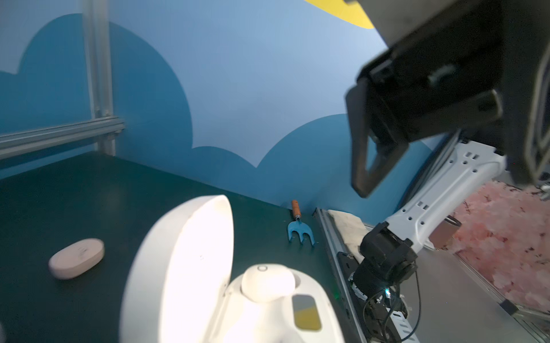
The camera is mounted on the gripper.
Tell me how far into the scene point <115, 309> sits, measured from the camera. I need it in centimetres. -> 26.0 cm
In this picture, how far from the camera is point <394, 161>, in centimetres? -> 13.9 cm
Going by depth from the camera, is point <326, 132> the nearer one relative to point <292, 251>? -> no
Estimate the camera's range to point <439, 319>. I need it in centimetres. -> 42.8 cm
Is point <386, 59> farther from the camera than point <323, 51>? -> no
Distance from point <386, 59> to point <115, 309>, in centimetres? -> 39.4 cm
